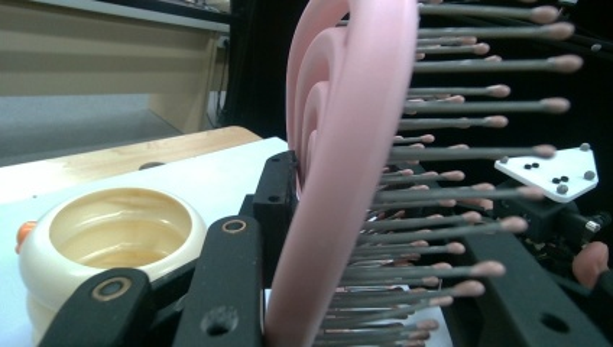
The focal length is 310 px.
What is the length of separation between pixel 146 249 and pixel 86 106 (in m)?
2.15

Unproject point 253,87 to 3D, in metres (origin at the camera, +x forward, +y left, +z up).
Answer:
(1.448, 0.244, 0.398)

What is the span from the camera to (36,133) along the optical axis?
61.16 inches

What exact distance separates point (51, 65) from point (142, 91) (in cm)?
37.8

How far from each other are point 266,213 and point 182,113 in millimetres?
2009

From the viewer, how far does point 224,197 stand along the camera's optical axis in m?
0.42

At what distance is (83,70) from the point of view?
1.31m

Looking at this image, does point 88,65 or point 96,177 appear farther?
point 88,65

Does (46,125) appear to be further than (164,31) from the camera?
Yes

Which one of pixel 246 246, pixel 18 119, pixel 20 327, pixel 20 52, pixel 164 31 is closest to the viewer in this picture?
pixel 246 246

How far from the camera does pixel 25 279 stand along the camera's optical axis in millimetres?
165

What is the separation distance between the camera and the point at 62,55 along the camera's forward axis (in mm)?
1236

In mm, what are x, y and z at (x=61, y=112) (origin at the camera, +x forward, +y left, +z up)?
(1797, 1416, 355)

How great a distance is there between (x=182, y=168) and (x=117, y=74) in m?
1.28

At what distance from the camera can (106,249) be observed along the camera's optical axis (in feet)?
0.76

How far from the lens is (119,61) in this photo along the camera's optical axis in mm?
1406

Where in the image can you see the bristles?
(448,195)

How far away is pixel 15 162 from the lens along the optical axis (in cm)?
133.1
